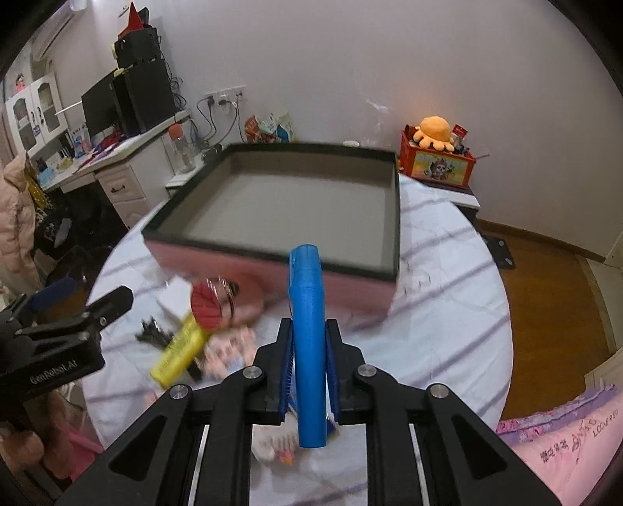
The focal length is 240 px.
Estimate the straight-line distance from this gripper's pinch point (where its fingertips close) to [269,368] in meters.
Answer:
0.052

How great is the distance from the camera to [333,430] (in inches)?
5.59

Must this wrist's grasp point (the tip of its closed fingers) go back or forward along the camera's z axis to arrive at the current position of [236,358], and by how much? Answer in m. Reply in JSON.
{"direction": "forward", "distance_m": 0.032}

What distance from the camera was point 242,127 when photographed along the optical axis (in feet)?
3.617

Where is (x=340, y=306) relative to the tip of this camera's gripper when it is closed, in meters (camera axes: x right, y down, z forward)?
(0.030, 0.000, 0.091)

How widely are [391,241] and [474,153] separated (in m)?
1.175

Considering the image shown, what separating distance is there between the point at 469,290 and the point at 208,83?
4.591ft

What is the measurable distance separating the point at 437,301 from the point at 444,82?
1.119m

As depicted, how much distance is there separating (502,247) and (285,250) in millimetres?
1545

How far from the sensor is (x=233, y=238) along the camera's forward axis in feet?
0.952

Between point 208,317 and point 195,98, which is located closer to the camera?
point 208,317

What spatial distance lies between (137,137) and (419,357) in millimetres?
1292

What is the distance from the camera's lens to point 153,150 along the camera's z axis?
875mm

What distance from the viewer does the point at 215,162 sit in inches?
13.62

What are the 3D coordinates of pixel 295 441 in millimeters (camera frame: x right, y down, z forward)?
(-8, 120, 133)

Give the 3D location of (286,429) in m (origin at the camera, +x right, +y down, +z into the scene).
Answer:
(-0.013, 0.109, 0.134)

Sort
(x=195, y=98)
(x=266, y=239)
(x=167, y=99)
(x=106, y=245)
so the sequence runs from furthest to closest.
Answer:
(x=106, y=245) → (x=195, y=98) → (x=167, y=99) → (x=266, y=239)

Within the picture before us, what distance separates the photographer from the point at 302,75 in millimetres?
851

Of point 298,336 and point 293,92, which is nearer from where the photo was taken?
point 298,336

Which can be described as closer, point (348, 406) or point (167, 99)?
point (348, 406)

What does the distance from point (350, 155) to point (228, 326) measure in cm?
29.5

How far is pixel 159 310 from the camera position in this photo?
23.0 centimetres

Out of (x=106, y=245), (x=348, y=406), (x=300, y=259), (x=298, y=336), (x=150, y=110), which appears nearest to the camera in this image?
(x=348, y=406)

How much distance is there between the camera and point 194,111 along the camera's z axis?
103.4 centimetres

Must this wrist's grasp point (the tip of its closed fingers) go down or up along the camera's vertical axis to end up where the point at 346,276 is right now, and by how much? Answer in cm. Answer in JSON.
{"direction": "up", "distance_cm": 2.9}

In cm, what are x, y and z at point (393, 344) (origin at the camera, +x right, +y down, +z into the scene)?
(7.6, 6.8, 19.2)

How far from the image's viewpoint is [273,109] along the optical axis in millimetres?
1013
